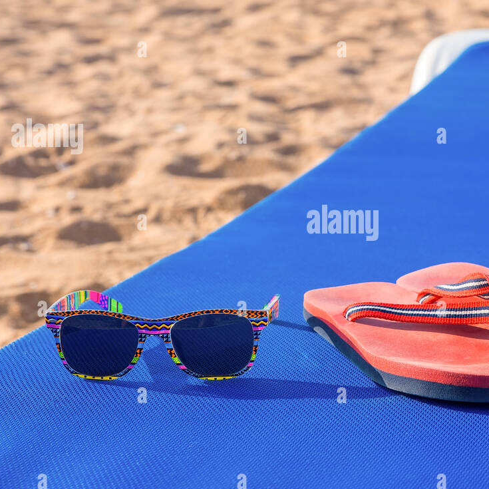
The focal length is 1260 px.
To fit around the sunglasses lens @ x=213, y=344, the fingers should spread 1.9 inches.
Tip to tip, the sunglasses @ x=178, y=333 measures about 5.0 inches.
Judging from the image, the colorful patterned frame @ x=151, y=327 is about 5.1 inches long.
